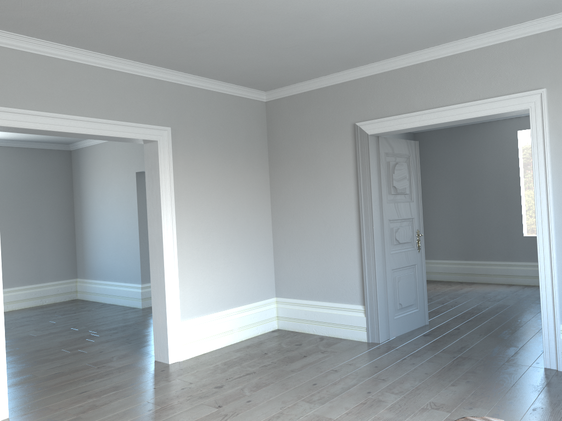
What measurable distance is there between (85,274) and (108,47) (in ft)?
18.3

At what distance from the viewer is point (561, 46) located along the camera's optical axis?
3745 millimetres

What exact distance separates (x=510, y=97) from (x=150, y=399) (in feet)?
12.1

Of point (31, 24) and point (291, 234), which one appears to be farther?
point (291, 234)

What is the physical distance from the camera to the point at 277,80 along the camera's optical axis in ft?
16.8

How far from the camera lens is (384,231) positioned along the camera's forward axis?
4.94m

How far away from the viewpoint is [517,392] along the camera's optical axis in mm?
3400

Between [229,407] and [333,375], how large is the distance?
961 mm

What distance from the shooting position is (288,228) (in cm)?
553

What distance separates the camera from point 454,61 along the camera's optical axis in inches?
168

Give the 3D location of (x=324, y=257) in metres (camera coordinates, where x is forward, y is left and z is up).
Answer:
(5.23, -0.46, -0.54)

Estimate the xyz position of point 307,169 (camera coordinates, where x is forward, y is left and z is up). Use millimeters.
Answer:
(5339, -292, 420)

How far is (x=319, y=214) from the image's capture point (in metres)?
5.26

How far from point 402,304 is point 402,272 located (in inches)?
13.3

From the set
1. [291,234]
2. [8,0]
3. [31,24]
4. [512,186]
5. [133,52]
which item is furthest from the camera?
[512,186]

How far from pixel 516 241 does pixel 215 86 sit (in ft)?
18.0

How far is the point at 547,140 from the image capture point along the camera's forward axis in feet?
12.4

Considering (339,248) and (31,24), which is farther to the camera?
(339,248)

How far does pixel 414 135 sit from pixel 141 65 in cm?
575

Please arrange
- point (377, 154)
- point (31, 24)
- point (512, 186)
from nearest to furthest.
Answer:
point (31, 24) < point (377, 154) < point (512, 186)

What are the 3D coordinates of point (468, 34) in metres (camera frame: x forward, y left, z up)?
(4.04, -1.55, 1.44)

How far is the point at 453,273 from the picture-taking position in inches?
330

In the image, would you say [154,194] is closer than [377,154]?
Yes
